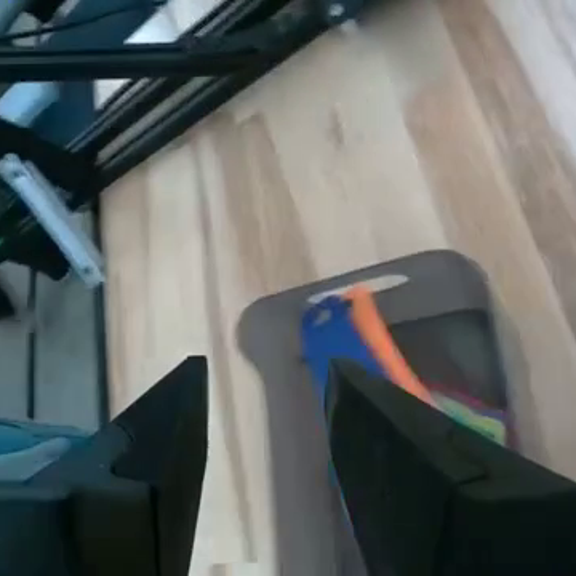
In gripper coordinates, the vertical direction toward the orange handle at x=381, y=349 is down.
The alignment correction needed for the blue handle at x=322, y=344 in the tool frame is 4.6 centimetres to the right and 7.2 centimetres down.
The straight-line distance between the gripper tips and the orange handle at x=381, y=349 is 16.4 centimetres.
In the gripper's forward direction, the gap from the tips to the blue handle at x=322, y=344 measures 16.3 centimetres.
